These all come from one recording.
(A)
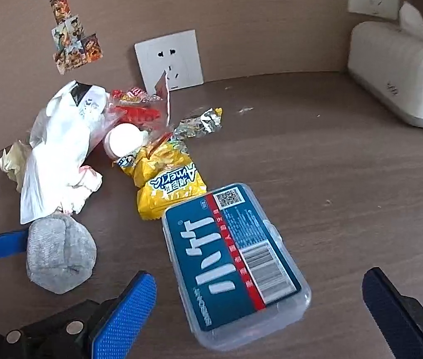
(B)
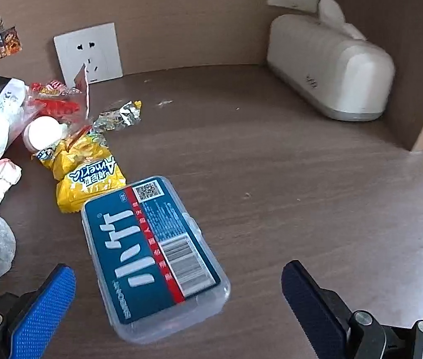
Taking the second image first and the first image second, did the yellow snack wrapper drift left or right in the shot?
Right.

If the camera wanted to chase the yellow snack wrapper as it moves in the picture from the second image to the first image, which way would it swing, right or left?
Right.

